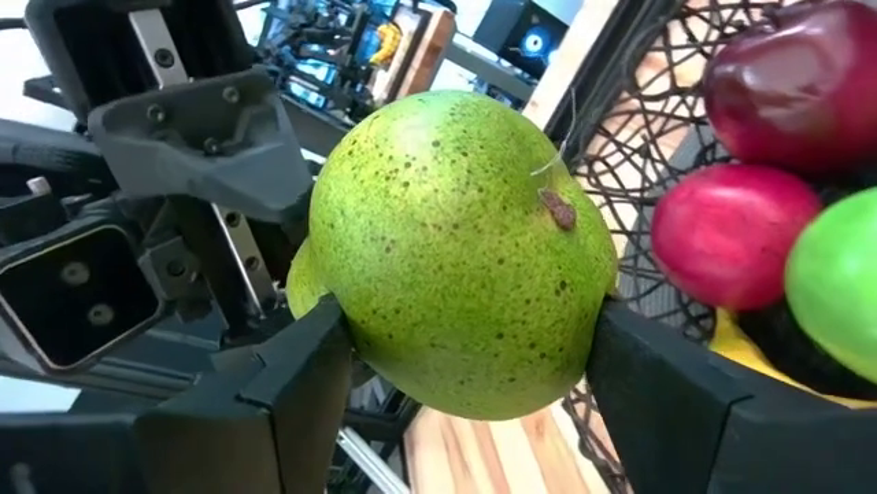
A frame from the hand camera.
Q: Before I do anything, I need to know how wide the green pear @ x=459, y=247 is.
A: Approx. 67 millimeters
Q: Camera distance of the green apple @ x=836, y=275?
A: Approx. 171 millimeters
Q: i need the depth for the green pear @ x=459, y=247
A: Approx. 86 millimeters
